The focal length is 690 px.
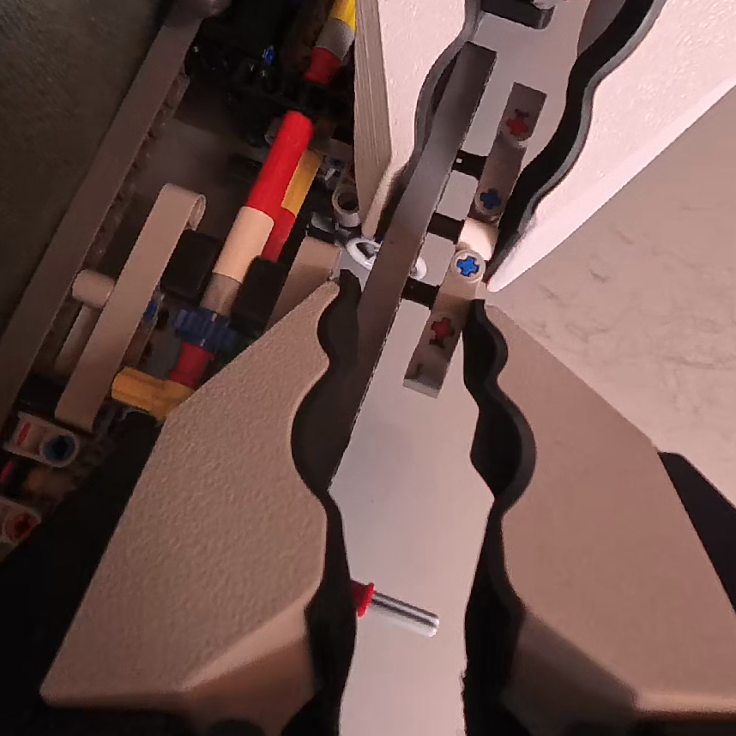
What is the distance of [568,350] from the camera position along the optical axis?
0.204m

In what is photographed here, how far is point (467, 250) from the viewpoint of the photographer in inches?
5.73

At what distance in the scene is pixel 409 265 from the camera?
0.144 metres

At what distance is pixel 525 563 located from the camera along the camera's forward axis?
75 millimetres

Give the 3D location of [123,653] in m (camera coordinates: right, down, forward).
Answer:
(-0.023, 0.027, 0.069)

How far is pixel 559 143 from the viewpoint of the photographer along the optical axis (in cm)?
13.4

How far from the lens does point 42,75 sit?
0.126 meters

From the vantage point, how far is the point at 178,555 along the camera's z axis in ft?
0.258

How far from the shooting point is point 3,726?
64mm

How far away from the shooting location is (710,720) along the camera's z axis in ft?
0.197
